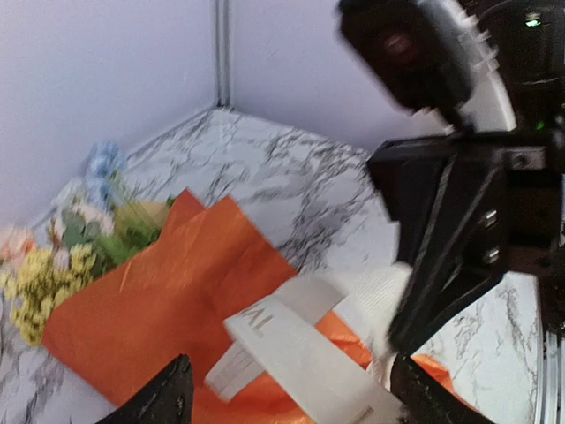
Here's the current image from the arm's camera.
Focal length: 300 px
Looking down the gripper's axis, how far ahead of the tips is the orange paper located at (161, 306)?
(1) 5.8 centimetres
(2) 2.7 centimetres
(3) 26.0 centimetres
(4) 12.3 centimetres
4
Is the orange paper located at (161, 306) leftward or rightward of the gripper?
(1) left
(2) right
1
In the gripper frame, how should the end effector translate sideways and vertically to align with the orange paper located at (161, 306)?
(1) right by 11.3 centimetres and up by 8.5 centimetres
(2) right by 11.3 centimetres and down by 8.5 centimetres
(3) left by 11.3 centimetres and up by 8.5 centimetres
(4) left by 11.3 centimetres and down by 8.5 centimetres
4
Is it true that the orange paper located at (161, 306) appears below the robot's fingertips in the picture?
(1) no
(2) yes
1
